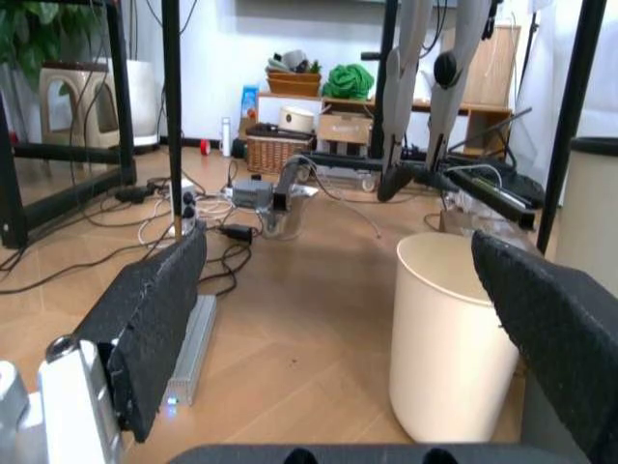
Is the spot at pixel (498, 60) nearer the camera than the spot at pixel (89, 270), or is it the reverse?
spot at pixel (89, 270)
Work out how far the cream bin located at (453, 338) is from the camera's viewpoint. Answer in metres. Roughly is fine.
0.5
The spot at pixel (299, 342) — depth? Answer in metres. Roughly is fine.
0.8
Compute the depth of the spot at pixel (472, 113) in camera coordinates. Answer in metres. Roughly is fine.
2.3
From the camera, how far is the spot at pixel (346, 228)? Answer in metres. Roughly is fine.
1.4
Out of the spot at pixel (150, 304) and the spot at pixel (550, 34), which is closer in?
spot at pixel (150, 304)
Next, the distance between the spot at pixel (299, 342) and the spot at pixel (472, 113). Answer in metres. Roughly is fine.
2.1
